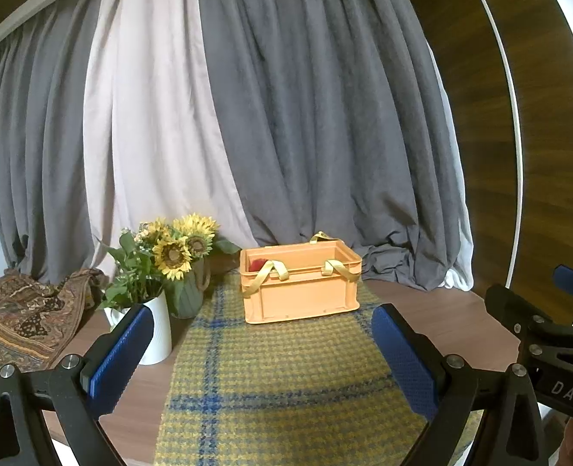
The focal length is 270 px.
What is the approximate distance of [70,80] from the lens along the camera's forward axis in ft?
1.82

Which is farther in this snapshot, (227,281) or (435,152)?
(227,281)

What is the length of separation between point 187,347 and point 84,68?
924mm

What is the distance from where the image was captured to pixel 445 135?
614 millimetres

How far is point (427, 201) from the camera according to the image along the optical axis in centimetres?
66.8

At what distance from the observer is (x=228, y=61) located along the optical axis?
0.64 meters

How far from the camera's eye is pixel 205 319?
0.63 meters

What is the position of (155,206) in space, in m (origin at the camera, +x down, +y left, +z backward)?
(-0.076, 0.375, -0.694)

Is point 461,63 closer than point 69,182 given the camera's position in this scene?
Yes

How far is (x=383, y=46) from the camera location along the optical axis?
0.61 meters

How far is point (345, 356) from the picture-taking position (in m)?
0.49

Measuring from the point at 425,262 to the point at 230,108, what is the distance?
740 millimetres

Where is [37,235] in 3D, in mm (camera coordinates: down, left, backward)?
(14, 898, -646)

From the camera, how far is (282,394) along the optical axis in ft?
1.30

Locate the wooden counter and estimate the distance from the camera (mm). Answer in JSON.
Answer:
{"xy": [438, 308], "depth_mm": 617}

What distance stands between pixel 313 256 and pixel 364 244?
0.23m

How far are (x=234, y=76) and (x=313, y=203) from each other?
44.5 centimetres
